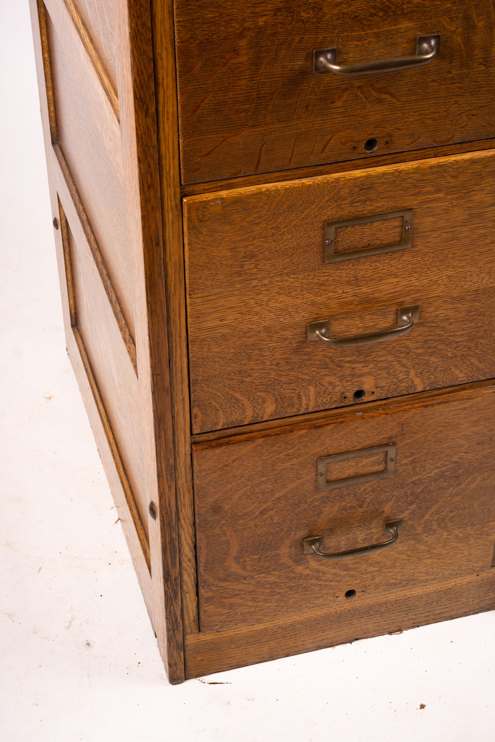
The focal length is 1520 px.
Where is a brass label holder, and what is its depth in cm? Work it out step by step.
Pixel: (368, 250)
Edge pixels: (325, 245), (412, 225)
Span in the image = √((412 - 325)² + (245 - 225)²) = 89 px
Physical span ≈ 8.6 cm
Depth = focal length × physical span / span in the image = 1520 × 8.6 / 89 = 146.9 cm
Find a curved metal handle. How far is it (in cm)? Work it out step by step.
Pixel: (378, 64)
Edge pixels: (313, 67), (439, 50)
Span in the image = √((439 - 313)² + (67 - 50)²) = 127 px
Physical span ≈ 11.5 cm
Depth = focal length × physical span / span in the image = 1520 × 11.5 / 127 = 137.6 cm
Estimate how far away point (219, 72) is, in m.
1.34
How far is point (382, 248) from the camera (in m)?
1.47
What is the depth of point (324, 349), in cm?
151.5
